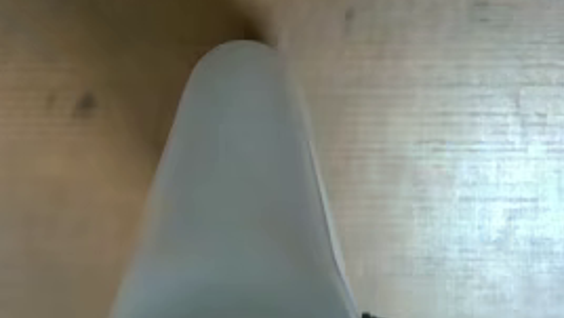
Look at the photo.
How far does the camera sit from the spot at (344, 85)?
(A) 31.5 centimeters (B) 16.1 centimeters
(B) 16.1 centimeters
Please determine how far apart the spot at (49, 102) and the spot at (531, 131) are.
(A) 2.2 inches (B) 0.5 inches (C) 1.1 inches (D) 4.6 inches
(D) 4.6 inches
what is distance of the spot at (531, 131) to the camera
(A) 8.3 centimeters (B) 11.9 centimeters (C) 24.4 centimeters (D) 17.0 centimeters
(D) 17.0 centimeters
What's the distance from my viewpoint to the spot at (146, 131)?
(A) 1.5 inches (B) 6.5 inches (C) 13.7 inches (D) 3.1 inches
(B) 6.5 inches
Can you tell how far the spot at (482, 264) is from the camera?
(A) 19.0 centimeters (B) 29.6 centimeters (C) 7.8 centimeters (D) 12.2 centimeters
(A) 19.0 centimeters
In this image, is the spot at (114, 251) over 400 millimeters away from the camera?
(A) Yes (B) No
(B) No
